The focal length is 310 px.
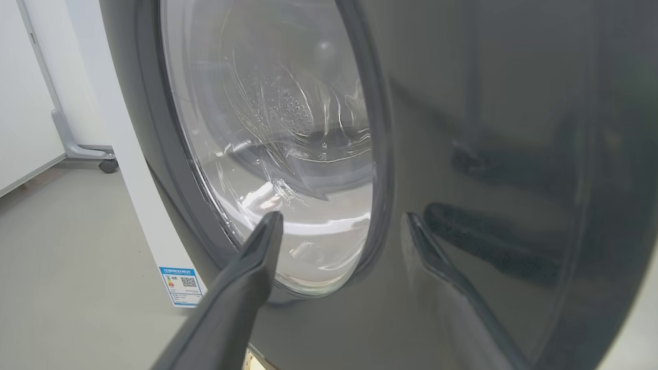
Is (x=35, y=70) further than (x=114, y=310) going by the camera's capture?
Yes

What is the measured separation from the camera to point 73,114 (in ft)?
3.41

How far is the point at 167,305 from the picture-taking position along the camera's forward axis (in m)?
0.64

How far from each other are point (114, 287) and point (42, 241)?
1.043 feet

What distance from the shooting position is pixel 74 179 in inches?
42.11

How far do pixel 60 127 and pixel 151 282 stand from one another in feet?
2.46

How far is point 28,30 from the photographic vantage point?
0.88 m

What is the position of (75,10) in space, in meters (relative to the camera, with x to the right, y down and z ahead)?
(-0.275, -0.189, 0.322)

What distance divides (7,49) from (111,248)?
0.66 meters

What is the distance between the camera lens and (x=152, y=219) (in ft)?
1.59

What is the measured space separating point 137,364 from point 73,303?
0.24 meters

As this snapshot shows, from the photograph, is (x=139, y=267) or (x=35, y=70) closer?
(x=139, y=267)

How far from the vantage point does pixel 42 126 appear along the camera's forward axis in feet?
3.21

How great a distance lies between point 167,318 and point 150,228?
0.750 ft

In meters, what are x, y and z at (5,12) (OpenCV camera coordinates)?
(-0.909, -0.485, 0.814)

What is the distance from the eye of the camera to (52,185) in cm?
103.4

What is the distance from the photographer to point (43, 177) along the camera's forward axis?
107.5 cm

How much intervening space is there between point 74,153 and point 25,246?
0.41 m

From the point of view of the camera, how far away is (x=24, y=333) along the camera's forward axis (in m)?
0.58

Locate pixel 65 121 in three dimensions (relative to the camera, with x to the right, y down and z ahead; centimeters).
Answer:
(-90.3, -21.7, 104.5)
